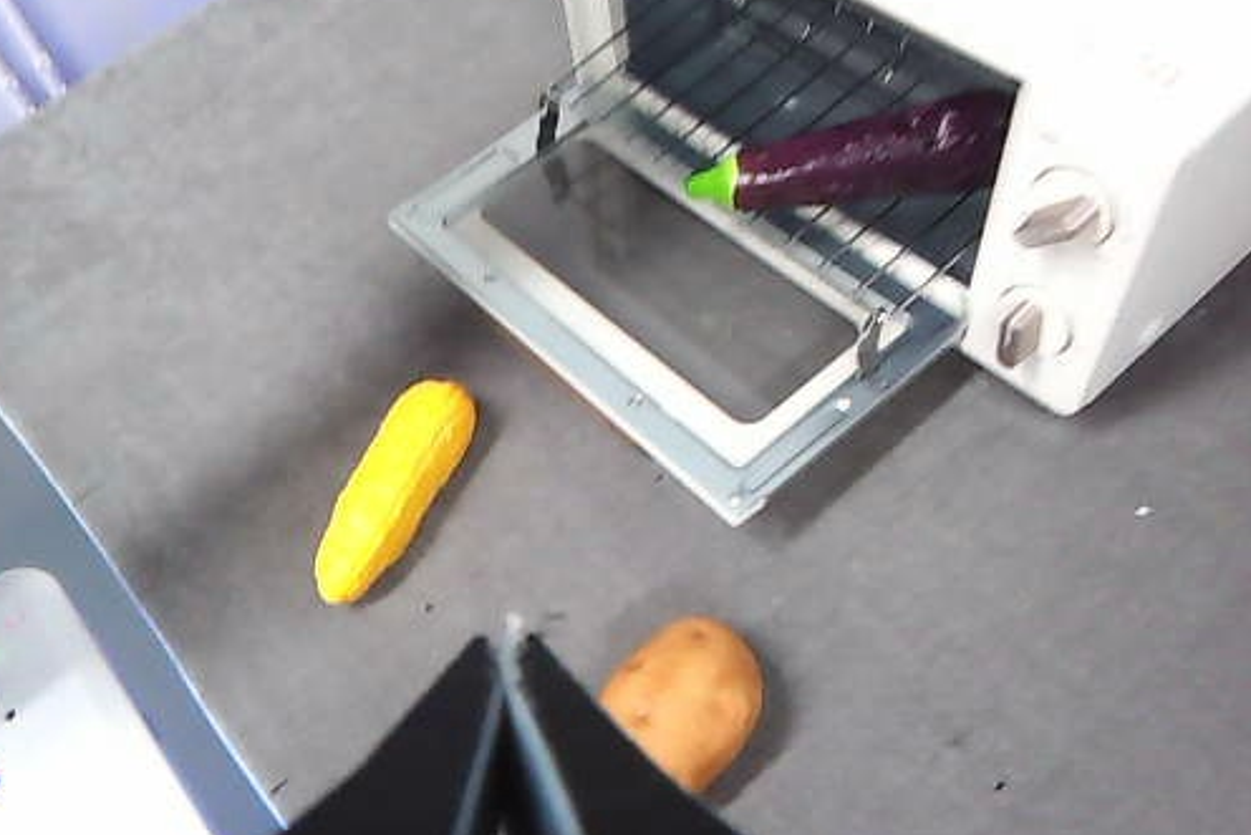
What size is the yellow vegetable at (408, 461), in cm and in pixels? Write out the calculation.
Physical span ≈ 13.2 cm
Edge pixels: (326, 598), (455, 384)
Span in the image = √((455 - 326)² + (598 - 384)²) = 250 px
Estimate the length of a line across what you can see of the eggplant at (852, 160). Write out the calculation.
Physical span ≈ 3.6 cm
Edge pixels: (844, 124), (862, 198)
Span in the image = √((862 - 844)² + (198 - 124)²) = 76 px
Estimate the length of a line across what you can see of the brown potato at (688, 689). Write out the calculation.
Physical span ≈ 5.8 cm
Edge pixels: (644, 645), (742, 743)
Span in the image = √((742 - 644)² + (743 - 645)²) = 139 px
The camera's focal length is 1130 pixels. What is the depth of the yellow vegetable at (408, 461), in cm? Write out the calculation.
Depth = focal length × physical span / span in the image = 1130 × 13.2 / 250 = 59.7 cm
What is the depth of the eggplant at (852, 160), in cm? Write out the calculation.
Depth = focal length × physical span / span in the image = 1130 × 3.6 / 76 = 53.5 cm
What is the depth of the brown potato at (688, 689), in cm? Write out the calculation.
Depth = focal length × physical span / span in the image = 1130 × 5.8 / 139 = 47.2 cm
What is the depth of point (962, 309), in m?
0.56
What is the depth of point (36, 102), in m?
1.50
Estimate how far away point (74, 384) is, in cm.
70.4
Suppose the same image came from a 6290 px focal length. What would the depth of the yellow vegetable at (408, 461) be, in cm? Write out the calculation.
Depth = focal length × physical span / span in the image = 6290 × 13.2 / 250 = 332.1 cm
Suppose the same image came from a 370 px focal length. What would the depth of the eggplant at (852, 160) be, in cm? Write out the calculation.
Depth = focal length × physical span / span in the image = 370 × 3.6 / 76 = 17.5 cm
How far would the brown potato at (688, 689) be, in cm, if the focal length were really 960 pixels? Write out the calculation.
Depth = focal length × physical span / span in the image = 960 × 5.8 / 139 = 40.1 cm
